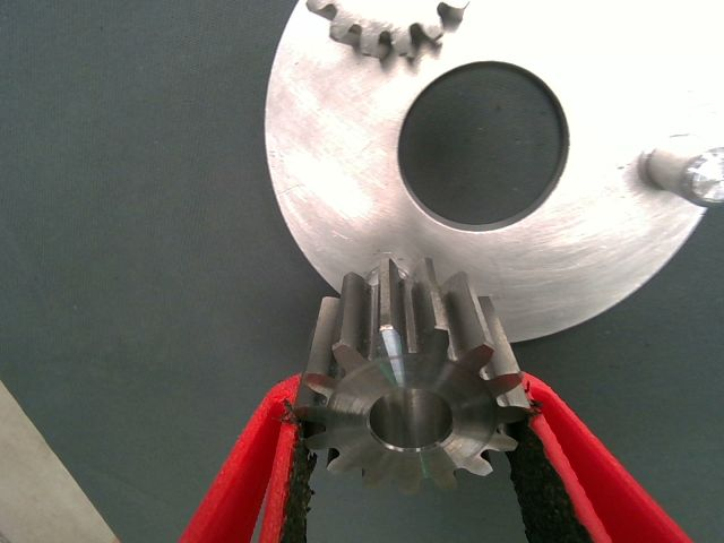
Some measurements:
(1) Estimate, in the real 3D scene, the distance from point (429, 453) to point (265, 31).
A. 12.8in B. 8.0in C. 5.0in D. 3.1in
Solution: C
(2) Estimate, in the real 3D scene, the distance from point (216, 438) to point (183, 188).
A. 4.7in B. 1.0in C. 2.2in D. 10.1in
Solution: A
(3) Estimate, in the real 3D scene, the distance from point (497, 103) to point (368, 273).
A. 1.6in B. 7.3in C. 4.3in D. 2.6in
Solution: D
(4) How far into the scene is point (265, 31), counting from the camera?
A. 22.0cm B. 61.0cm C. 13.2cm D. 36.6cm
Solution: C
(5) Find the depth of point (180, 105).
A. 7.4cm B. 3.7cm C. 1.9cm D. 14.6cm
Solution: D
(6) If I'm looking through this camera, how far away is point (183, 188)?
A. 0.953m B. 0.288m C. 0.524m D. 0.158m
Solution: D
